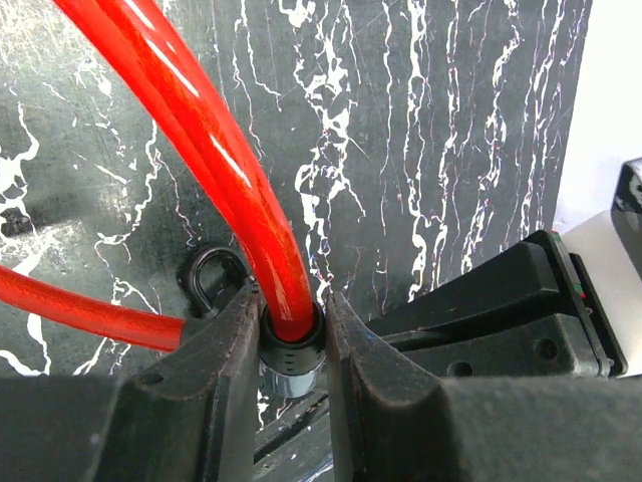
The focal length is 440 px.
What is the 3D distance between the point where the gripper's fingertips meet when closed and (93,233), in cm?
14.0

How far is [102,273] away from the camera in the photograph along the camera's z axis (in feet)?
0.777

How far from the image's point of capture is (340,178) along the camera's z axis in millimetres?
350

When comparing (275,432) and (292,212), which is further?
(275,432)

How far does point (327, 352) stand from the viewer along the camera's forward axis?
0.127m

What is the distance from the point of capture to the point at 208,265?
28.4 centimetres

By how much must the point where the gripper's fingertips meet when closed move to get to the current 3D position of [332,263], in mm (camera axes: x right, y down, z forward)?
(19, 0, 222)

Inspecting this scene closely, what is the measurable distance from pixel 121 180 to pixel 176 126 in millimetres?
171

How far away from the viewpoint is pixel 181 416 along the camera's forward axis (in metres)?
0.046

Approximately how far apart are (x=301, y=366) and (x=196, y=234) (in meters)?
0.166

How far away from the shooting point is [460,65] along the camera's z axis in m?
0.426

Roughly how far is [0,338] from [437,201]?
0.392m

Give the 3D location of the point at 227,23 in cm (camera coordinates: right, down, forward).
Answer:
(-5.5, -12.6, 25.0)

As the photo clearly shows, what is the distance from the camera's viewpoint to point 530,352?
6.20 inches

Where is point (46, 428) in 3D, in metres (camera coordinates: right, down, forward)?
(-0.020, 0.013, 0.030)

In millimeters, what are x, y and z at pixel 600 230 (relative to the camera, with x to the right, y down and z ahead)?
(109, -4, 174)

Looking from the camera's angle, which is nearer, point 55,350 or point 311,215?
point 55,350

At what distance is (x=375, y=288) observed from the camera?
426mm

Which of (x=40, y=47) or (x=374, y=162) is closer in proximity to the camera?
(x=40, y=47)

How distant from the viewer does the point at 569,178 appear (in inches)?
28.32

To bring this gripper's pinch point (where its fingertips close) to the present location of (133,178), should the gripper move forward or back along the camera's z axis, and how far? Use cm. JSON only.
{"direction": "forward", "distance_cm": 8.6}

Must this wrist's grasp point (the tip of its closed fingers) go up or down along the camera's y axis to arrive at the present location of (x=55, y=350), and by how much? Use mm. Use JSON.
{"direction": "down", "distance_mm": 41}

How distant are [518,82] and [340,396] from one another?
52.6 centimetres

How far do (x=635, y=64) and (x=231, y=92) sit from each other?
619 mm

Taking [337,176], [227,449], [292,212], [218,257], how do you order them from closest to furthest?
[227,449]
[218,257]
[292,212]
[337,176]

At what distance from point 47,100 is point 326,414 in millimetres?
358

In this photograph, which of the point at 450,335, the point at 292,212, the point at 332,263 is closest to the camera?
the point at 450,335
